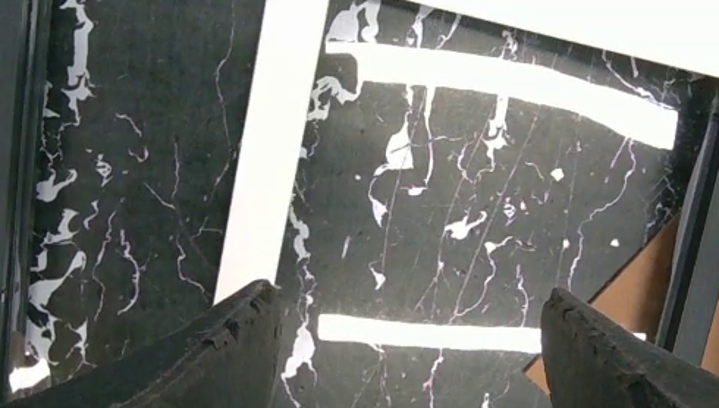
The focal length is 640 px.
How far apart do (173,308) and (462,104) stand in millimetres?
168

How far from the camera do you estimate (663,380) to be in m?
0.085

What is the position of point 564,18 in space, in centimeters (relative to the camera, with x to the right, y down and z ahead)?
(8.2, -7.4, 24.9)

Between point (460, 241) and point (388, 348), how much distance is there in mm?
65

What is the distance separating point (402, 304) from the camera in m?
0.315

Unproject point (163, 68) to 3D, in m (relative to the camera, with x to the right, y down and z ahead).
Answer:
(-0.086, -0.060, 0.291)

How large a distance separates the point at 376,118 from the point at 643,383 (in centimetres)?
22.8

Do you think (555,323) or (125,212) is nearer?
(555,323)

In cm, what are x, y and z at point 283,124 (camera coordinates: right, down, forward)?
(-3.1, -3.4, 27.3)

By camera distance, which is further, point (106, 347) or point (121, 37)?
point (106, 347)

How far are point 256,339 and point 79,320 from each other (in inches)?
8.17

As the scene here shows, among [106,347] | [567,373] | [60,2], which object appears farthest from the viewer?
[106,347]

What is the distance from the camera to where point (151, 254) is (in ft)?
0.996

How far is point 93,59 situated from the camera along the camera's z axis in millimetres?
288

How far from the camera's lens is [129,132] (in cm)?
29.4

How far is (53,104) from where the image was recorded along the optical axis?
11.44 inches

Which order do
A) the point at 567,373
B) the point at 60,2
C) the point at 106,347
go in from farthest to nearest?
the point at 106,347
the point at 60,2
the point at 567,373

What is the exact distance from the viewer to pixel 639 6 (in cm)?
24.3

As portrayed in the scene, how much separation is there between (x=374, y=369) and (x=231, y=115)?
142 mm

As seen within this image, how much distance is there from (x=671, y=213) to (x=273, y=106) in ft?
0.681

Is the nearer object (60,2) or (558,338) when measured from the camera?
(558,338)

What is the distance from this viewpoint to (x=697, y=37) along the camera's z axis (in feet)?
0.796

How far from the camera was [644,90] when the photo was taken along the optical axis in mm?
305
